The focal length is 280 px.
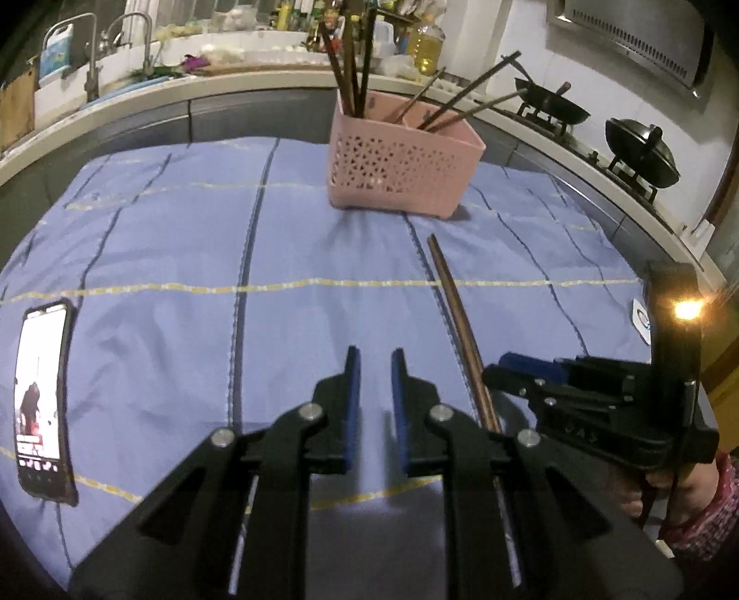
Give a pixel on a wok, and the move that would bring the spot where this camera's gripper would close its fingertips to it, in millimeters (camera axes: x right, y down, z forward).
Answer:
(550, 106), offset (587, -653, 530)

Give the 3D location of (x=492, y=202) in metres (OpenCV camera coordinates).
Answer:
(0.191, -0.145, 0.418)

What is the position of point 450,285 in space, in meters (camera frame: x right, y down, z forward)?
(0.070, -0.006, 0.256)

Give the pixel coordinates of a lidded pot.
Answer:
[642,153]

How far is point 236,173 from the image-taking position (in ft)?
1.004

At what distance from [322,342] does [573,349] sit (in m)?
0.252

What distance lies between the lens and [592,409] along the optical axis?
108 mm

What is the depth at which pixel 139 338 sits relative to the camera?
0.485ft

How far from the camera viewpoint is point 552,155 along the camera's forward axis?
1.966 feet

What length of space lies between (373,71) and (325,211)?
0.855 meters

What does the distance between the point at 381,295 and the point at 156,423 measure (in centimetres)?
19.3

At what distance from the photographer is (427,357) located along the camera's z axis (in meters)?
0.204

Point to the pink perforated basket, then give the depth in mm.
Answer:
(397, 171), 277 mm

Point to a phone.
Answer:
(44, 406)

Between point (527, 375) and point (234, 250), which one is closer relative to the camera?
point (527, 375)

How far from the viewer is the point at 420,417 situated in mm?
79

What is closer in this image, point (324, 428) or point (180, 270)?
point (324, 428)

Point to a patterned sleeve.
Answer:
[711,511]

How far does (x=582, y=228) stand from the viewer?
0.470 meters

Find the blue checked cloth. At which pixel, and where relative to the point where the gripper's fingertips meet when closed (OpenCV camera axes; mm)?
(176, 231), offset (-187, -92, 88)

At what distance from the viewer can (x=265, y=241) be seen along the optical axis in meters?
0.239

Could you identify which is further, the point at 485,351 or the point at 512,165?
the point at 512,165

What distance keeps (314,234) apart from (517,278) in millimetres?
226
